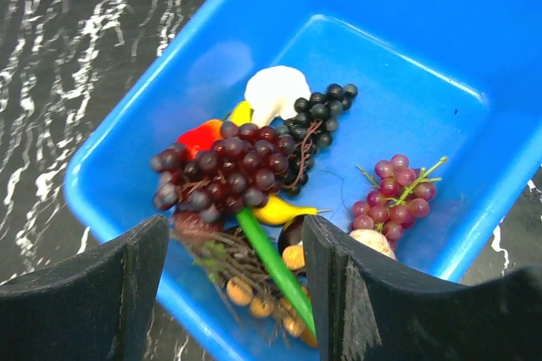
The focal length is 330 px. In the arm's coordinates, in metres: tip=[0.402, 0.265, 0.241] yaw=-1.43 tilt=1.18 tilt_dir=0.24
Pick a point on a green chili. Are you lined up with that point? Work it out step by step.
Green chili: pixel (275, 271)
Spot straight below the gripper: (279, 249)
Offset right in the image ≈ -0.002 m
Offset up in the image ≈ -0.019 m
Image right, in the arm's axes = (cos(yaw), sin(yaw)) = (cos(-1.43), sin(-1.43)) = (0.140, -0.990)
Image up, in the arm's axes = (-sin(yaw), cos(yaw)) = (0.990, 0.140)
Move = offset right · image right + offset up · image up = -0.002 · (0.140, -0.990) + (-0.019) · (0.990, 0.140) = (-0.019, -0.001) m
Target = tip + move = (0.402, 0.265) + (-0.019, -0.001) = (0.383, 0.264) m
Length of the move = √((-0.019)² + (-0.001)²) = 0.019 m
Lined up (within 0.02 m)? 0.019 < 0.02, so yes
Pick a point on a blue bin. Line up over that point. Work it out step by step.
Blue bin: pixel (400, 83)
Spot straight below the gripper: (279, 249)
Offset right in the image ≈ 0.139 m
Offset up in the image ≈ 0.191 m
Image right, in the arm's axes = (cos(yaw), sin(yaw)) = (cos(-1.43), sin(-1.43)) = (0.140, -0.990)
Image up, in the arm's axes = (-sin(yaw), cos(yaw)) = (0.990, 0.140)
Move = offset right · image right + offset up · image up = 0.139 · (0.140, -0.990) + 0.191 · (0.990, 0.140) = (0.209, -0.111) m
Target = tip + move = (0.402, 0.265) + (0.209, -0.111) = (0.611, 0.154) m
Length of the move = √(0.209² + (-0.111)²) = 0.237 m
Lined up before moving (within 0.02 m)? 0.237 ≥ 0.02, so no
